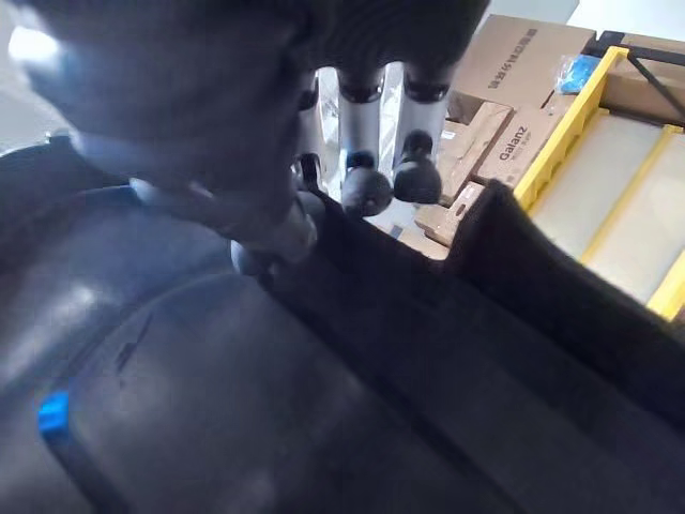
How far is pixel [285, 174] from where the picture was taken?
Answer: 9.0 centimetres
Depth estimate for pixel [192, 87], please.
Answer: 6.1 centimetres
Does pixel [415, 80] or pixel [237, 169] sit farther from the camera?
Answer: pixel [415, 80]
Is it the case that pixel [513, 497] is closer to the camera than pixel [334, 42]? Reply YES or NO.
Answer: NO
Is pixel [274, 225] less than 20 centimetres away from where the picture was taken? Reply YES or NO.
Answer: YES
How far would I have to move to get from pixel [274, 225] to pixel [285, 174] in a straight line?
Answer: 1.8 centimetres
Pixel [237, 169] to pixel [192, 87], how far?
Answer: 2.1 centimetres
